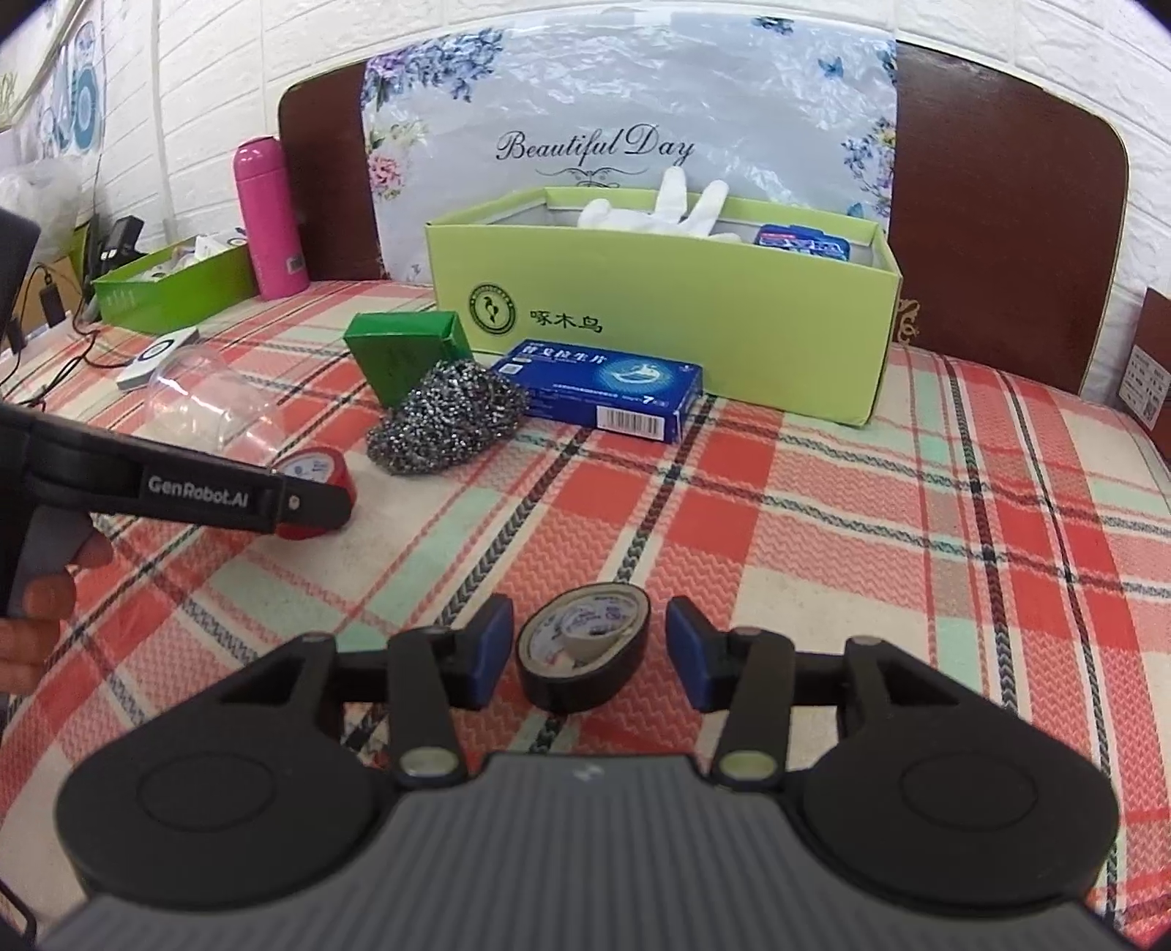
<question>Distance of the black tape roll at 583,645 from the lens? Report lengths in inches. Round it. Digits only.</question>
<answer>5</answer>
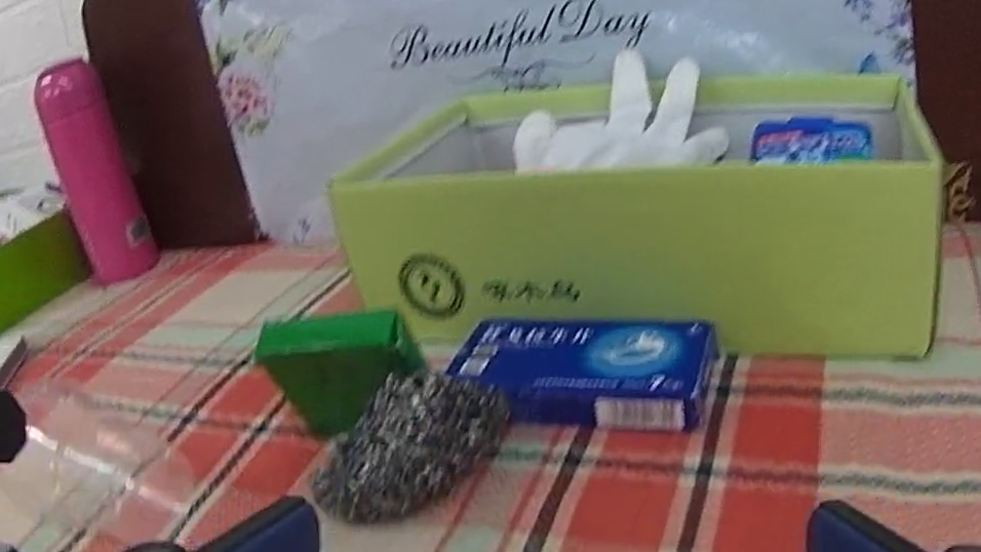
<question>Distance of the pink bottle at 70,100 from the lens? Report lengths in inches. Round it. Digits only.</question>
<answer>20</answer>
